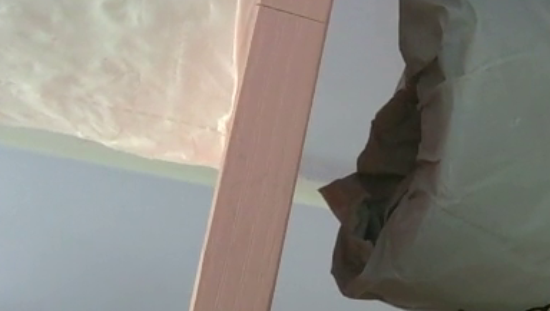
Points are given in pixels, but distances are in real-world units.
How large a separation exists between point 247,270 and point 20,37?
8.9cm

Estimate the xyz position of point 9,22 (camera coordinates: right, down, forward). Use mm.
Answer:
(-63, -31, 175)

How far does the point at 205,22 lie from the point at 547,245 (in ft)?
0.349

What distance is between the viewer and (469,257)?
6.28 inches

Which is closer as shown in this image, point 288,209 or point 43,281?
point 288,209

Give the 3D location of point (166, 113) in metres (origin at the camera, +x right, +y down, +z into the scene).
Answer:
(-0.029, -0.011, 0.188)

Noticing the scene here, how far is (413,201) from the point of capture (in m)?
0.168

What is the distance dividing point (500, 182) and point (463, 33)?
40 millimetres

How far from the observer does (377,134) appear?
0.226 metres

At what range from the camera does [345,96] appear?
50.3 cm

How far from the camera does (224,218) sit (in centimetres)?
13.2

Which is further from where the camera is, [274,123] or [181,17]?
[181,17]

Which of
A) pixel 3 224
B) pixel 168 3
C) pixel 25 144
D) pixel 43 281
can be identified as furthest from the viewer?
pixel 43 281

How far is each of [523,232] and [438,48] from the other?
0.055 metres

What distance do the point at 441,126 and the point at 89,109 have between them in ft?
0.325

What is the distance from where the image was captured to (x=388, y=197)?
20.5cm

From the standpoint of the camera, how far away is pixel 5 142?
0.571 meters

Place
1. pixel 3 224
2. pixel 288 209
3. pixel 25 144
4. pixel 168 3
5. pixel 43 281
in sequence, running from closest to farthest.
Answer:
pixel 288 209
pixel 168 3
pixel 25 144
pixel 3 224
pixel 43 281

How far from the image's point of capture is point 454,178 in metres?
0.155

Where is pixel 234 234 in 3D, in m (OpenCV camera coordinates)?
(-0.008, 0.016, 0.131)

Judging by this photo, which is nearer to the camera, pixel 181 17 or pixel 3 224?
pixel 181 17

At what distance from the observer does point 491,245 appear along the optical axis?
0.517 ft

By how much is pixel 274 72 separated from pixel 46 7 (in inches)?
2.57
